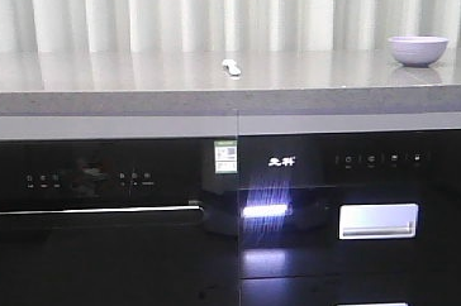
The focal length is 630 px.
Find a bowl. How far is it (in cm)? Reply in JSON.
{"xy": [418, 51], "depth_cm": 137.3}
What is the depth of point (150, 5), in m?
1.710
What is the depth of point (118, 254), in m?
1.270
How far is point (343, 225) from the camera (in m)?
1.299
